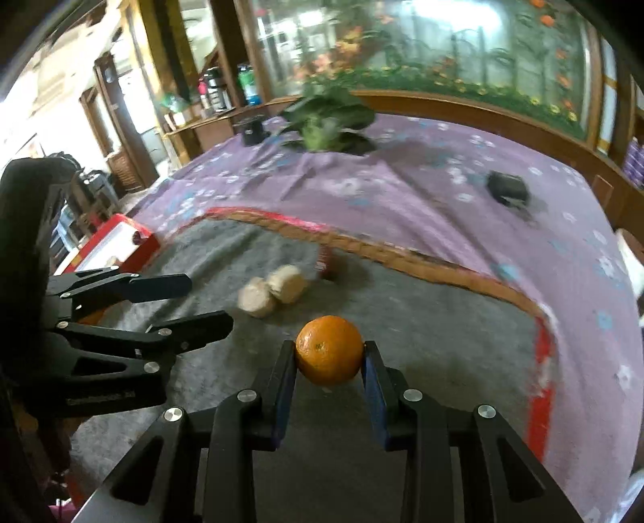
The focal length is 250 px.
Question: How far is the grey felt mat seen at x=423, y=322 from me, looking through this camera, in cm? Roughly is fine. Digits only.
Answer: 15

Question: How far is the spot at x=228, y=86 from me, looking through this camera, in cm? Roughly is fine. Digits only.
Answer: 115

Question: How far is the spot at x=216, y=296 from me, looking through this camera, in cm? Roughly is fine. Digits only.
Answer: 20

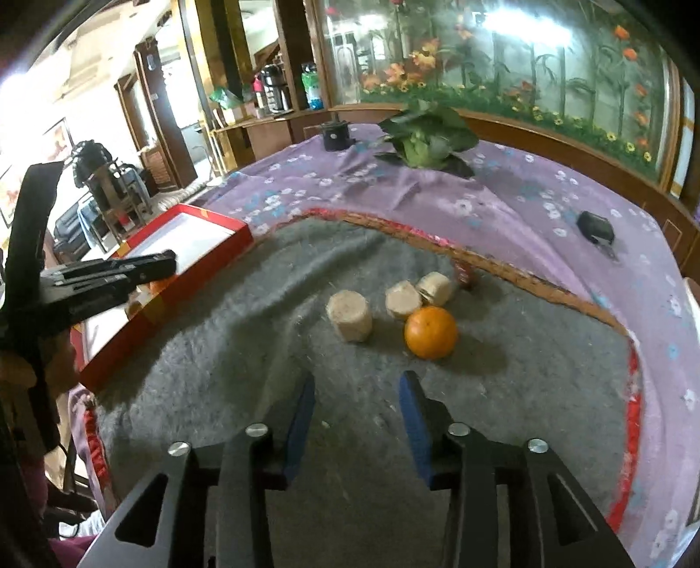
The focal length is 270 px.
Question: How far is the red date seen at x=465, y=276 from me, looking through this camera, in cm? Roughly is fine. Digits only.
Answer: 20

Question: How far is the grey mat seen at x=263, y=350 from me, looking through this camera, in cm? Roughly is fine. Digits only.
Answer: 19

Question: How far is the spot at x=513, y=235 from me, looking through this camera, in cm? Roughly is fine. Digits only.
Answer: 24

